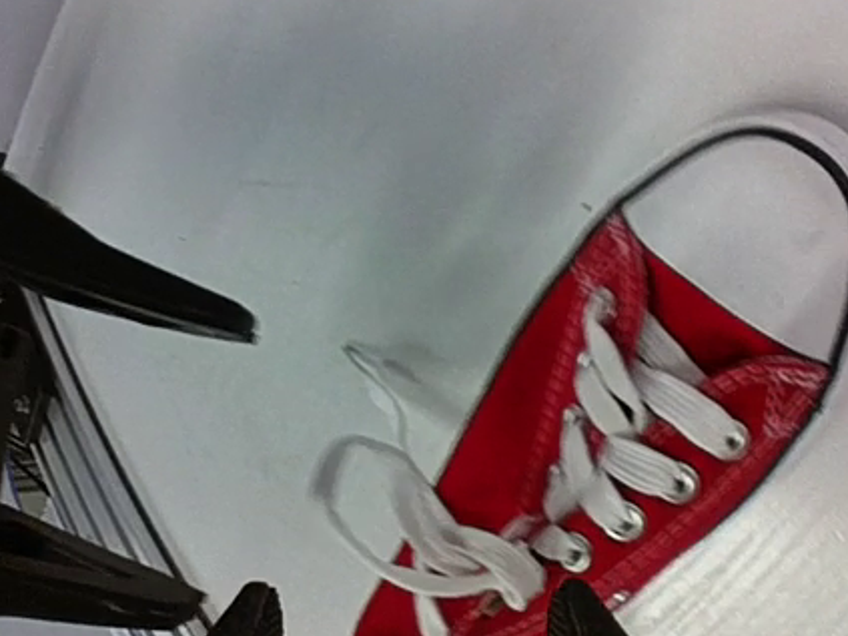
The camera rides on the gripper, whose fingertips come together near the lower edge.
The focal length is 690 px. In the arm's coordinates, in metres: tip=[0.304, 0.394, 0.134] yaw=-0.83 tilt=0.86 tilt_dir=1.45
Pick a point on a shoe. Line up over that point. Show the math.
Shoe: pixel (714, 309)
Spot straight below the gripper: (617, 512)
Offset right in the picture ≈ 0.023 m
Offset up in the picture ≈ 0.048 m
Picture right, in the arm's axes = (cos(yaw), sin(yaw)) = (cos(-0.83), sin(-0.83)) = (0.675, -0.738)
Picture up, in the arm's axes = (-sin(yaw), cos(yaw)) = (0.738, 0.675)
Move = offset right · picture right + offset up · picture up = 0.023 · (0.675, -0.738) + 0.048 · (0.738, 0.675) = (0.051, 0.015) m
Target = tip + move = (0.304, 0.394) + (0.051, 0.015) = (0.355, 0.409) m
Distance to move = √(0.051² + 0.015²) = 0.053 m
Lined up before the move (within 0.02 m)? 0.053 ≥ 0.02, so no
